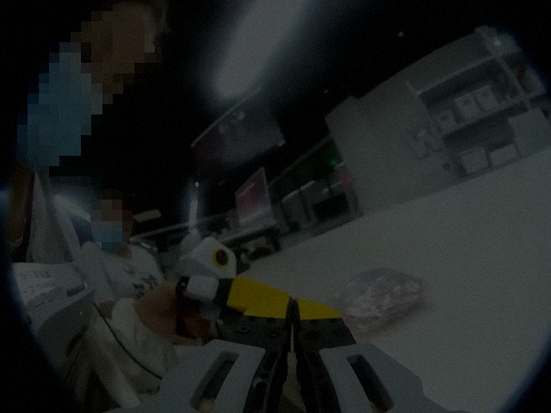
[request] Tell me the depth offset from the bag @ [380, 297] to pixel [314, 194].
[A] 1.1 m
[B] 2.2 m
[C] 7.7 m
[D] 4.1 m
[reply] D
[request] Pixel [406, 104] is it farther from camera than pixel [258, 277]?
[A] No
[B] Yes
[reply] B
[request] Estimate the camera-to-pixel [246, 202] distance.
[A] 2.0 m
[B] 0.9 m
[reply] B
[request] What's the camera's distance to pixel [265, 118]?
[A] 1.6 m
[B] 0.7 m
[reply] B
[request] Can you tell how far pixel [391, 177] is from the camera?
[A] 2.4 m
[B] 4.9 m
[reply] A
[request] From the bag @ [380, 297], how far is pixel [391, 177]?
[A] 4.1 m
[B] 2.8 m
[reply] B
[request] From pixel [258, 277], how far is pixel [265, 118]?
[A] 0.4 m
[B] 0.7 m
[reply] B
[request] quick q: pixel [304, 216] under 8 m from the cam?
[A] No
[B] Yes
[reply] B
